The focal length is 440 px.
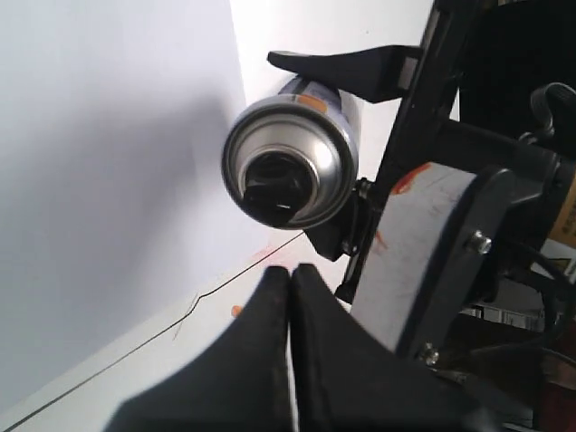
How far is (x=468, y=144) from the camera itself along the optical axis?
0.199 metres

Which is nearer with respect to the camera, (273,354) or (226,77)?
(273,354)

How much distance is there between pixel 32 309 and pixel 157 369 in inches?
3.73

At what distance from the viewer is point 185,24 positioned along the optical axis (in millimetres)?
272

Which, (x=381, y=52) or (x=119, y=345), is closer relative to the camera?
(x=381, y=52)

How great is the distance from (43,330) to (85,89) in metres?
0.125

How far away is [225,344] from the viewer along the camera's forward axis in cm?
7.8

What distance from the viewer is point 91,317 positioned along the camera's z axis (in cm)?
25.1

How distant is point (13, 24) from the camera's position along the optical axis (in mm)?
200

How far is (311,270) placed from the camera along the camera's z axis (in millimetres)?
114

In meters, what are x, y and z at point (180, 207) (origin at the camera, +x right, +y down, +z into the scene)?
(-0.069, -0.005, 0.288)

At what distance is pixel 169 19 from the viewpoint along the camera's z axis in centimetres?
26.3

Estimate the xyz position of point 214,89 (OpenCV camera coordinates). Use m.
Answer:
(-0.050, -0.085, 0.296)

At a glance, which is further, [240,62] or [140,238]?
[240,62]

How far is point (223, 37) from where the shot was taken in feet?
0.973

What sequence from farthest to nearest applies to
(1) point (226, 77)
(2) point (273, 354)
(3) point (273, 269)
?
(1) point (226, 77) → (3) point (273, 269) → (2) point (273, 354)

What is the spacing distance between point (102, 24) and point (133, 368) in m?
0.198

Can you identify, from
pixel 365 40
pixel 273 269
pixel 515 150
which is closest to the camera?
pixel 273 269

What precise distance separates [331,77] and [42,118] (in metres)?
0.141

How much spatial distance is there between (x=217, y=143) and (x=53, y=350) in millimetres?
156

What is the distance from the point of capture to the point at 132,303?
0.270 metres

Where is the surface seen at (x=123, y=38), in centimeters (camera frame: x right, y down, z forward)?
(-9.0, -9.7, 24.2)

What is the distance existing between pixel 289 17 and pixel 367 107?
0.144 meters
